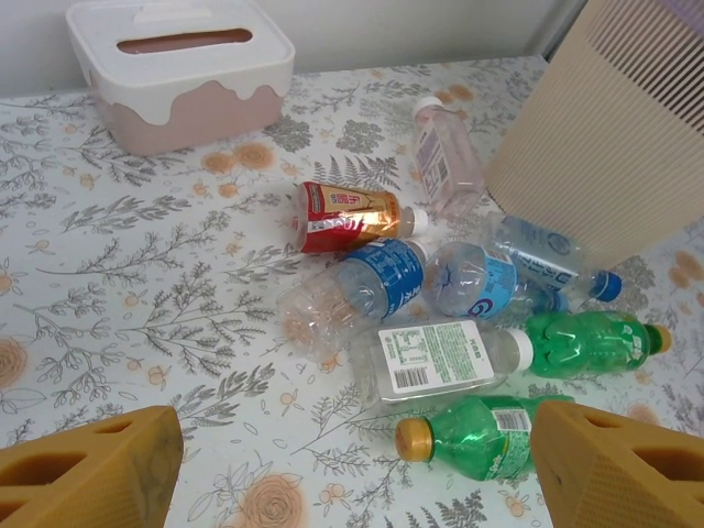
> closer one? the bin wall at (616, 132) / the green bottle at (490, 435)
green bottle
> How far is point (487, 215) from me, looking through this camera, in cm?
48.8
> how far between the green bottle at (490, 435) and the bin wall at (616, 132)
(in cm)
29.4
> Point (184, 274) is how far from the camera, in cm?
37.7
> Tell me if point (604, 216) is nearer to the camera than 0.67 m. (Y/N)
Y
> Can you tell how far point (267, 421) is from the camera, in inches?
13.1
